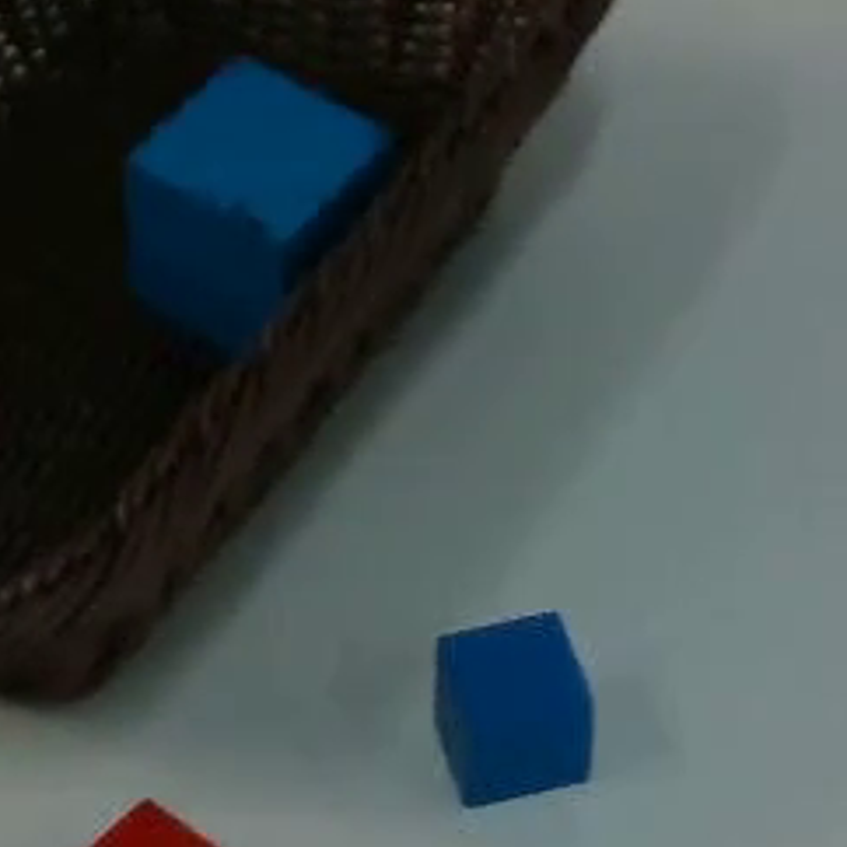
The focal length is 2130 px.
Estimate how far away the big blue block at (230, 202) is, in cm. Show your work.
True size ≈ 6.9 cm
Endpoints: (152, 306), (315, 91)
Size in the image = √((315 − 152)² + (306 − 91)²) = 270 px
Distance = focal length × true size ÷ size in the image = 2130 × 6.9 ÷ 270 = 54.4 cm
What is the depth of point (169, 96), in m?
0.634
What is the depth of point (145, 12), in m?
0.645
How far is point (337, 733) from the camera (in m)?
0.494
